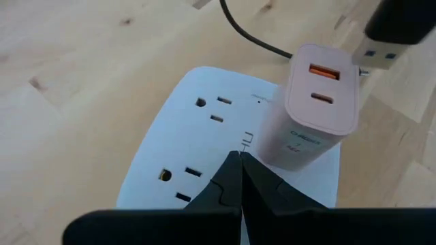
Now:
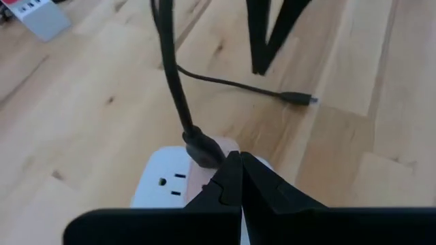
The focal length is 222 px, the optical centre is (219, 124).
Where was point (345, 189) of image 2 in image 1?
[383, 195]
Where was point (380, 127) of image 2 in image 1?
[433, 139]
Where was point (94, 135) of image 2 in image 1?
[96, 53]
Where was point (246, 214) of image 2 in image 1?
on the gripper
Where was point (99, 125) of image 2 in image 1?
[105, 43]
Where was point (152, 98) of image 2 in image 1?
[178, 33]
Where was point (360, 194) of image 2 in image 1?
[400, 205]
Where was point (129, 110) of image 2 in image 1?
[147, 38]
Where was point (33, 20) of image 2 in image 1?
out of view
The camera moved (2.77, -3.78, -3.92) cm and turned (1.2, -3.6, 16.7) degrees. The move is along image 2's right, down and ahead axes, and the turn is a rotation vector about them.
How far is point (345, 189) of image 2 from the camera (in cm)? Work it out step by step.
Match in image 1: (383, 195)
Lens distortion: small
Corrected for the turn = (383, 195) rotated by (-1.2, 3.6, -16.7) degrees = (422, 149)
Parallax in x = 422 - 345 = 77 px
Pixels from centre = 422 - 219 = 203 px
Depth = (focal length × move right - pixels from centre × move ahead) / parallax = (222 × 2.77 - 203 × (-3.92)) / 77 = (614.94 - (-795.76)) / 77 = 1410.7 / 77 = 18.3 cm
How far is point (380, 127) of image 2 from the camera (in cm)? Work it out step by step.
Match in image 1: (433, 139)
Lens distortion: small
Corrected for the turn = (433, 139) rotated by (-1.2, 3.6, -16.7) degrees = (457, 76)
Parallax in x = 457 - 380 = 77 px
Pixels from centre = 457 - 219 = 238 px
Depth = (focal length × move right - pixels from centre × move ahead) / parallax = (222 × 2.77 - 238 × (-3.92)) / 77 = (614.94 - (-932.96)) / 77 = 1547.9 / 77 = 20.1 cm
